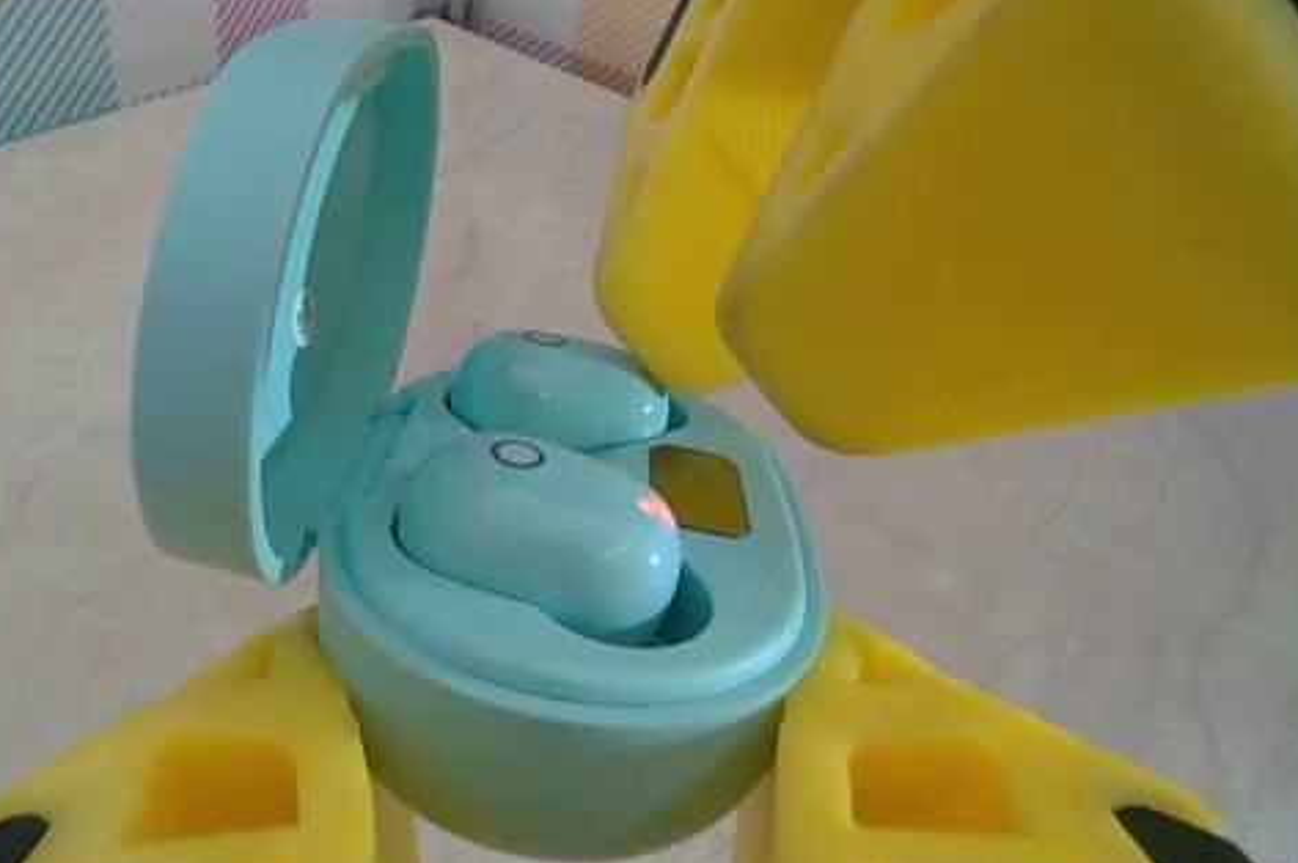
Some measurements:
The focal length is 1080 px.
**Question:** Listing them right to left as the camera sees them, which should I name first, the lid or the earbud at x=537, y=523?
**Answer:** the earbud

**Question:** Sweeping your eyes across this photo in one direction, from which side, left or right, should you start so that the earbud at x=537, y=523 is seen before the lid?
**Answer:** right

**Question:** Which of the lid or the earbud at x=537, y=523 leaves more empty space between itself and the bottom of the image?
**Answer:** the lid

